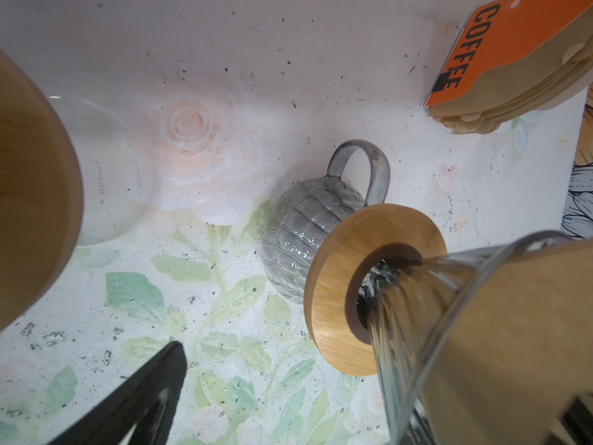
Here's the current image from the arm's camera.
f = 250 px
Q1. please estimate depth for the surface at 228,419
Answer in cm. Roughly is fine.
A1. 25

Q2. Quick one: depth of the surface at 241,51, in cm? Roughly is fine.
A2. 19

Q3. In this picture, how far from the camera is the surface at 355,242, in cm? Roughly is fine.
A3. 13

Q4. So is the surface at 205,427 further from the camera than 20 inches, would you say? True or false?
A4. False

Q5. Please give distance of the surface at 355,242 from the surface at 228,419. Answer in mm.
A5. 232

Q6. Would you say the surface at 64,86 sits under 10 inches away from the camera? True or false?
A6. True

